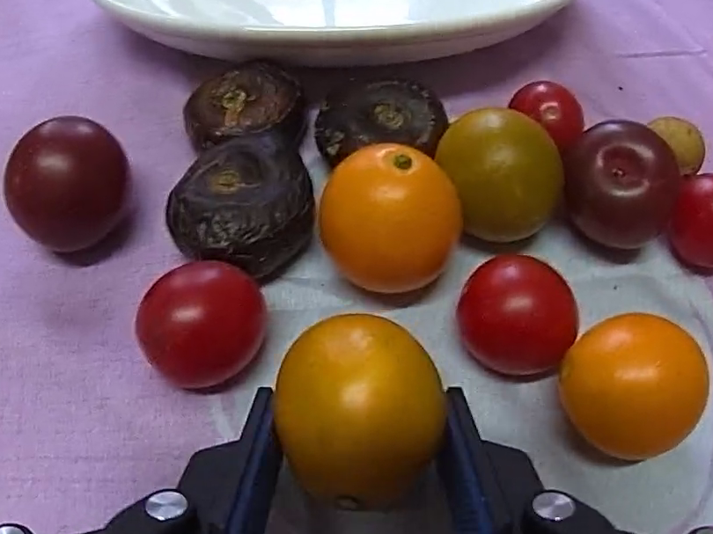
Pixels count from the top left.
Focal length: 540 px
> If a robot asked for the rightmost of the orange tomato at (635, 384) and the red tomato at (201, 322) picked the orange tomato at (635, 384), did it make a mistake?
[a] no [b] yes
a
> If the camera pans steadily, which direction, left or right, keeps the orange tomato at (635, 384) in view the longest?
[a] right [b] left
a
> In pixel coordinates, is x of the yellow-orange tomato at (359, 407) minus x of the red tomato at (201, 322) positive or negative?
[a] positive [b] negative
a
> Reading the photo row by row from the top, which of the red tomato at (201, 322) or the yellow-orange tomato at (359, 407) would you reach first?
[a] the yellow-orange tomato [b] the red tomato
b
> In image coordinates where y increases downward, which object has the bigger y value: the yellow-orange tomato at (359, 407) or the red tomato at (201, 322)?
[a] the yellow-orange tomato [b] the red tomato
a
